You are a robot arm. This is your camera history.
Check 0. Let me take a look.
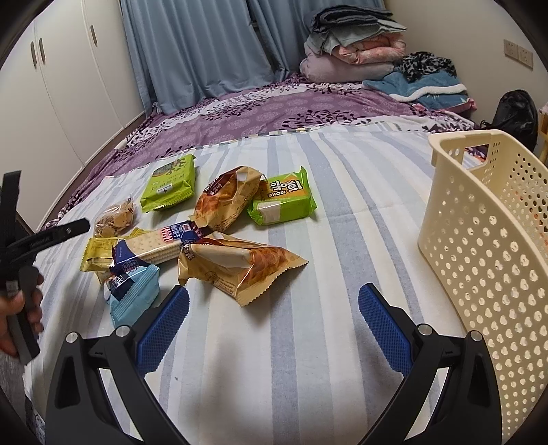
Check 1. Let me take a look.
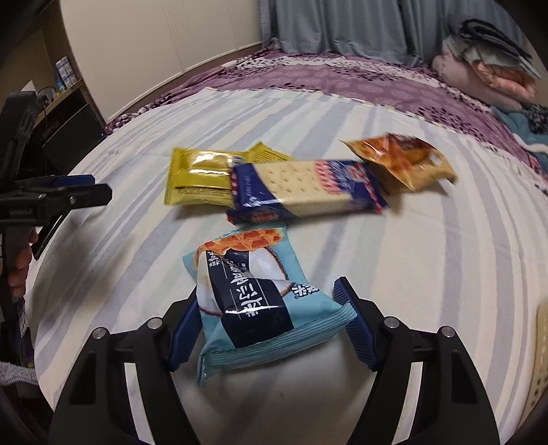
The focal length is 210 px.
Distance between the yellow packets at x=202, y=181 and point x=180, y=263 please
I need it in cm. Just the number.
6.9
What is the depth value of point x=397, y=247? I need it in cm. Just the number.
13.5
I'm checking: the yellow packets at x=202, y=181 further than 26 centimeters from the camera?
no
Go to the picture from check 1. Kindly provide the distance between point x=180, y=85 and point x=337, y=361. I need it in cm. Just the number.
109.0
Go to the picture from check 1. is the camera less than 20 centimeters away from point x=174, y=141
no
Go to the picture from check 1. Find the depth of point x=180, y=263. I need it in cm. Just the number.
15.4
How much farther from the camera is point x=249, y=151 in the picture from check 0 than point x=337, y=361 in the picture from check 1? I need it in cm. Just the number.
30.4
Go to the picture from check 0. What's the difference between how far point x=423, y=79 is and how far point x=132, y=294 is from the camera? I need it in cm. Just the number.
49.3
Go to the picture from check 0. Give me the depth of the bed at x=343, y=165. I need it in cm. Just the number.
29.1
